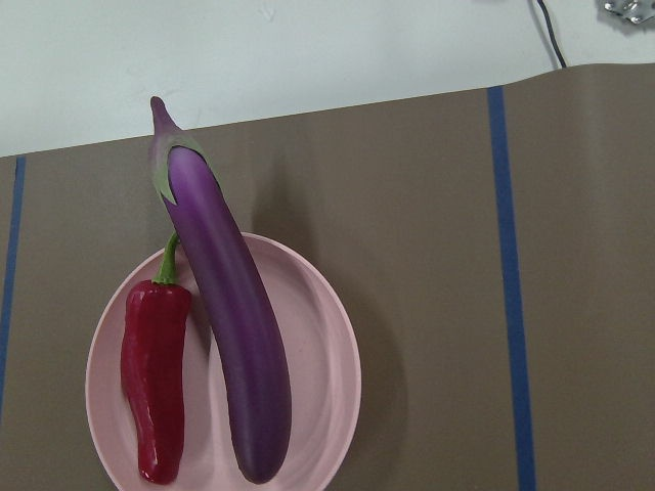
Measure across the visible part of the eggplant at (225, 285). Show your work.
Real size ≈ 22.2 cm
Edge pixels: (179, 128), (279, 467)
Size in pixels = √((279 − 179)² + (467 − 128)²) = 353 px
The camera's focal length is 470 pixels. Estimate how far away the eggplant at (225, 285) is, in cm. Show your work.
Depth = focal length × real size ÷ size in pixels = 470 × 22.2 ÷ 353 = 29.6 cm
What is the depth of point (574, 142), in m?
0.310
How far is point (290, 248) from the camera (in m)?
0.351
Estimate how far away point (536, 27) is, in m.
0.427
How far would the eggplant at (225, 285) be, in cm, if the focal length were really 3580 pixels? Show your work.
Depth = focal length × real size ÷ size in pixels = 3580 × 22.2 ÷ 353 = 225.1 cm
